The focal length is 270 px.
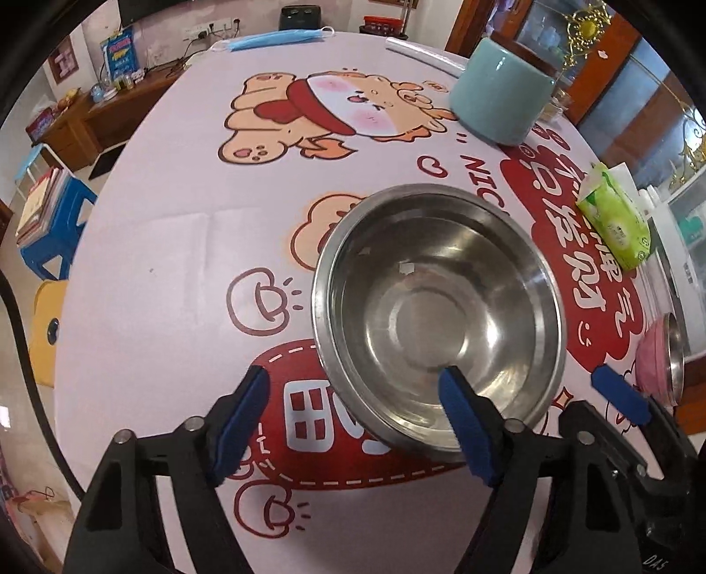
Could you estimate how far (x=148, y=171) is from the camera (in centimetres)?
18.8

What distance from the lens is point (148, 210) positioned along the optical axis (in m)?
0.174

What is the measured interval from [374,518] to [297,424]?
0.079 m

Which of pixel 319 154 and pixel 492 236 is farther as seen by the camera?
pixel 319 154

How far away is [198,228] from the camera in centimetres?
17.4

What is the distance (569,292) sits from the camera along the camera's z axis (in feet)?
0.673

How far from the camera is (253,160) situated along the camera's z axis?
20.2 centimetres

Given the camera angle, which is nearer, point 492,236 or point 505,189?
point 492,236

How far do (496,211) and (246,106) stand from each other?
27.7 centimetres

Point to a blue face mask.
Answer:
(273, 40)

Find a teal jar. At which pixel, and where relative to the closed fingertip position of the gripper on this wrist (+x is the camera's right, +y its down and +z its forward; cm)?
(503, 92), offset (16.6, -26.1, 6.6)

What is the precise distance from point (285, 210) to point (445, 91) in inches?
12.98

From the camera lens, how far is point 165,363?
0.462 ft

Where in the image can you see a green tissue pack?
[613,221]

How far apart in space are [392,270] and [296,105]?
0.724 feet

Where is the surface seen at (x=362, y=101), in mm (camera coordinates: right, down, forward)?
(13, -229, 254)

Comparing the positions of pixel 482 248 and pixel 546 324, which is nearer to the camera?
pixel 546 324

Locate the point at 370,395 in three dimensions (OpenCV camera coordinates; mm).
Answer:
(8, 41, 112)

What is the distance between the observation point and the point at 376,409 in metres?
0.107

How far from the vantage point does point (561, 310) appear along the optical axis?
5.29 inches

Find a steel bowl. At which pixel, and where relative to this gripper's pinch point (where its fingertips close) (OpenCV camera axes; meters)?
[437,318], offset (0.057, -0.023, 0.043)

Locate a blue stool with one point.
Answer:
(53, 229)
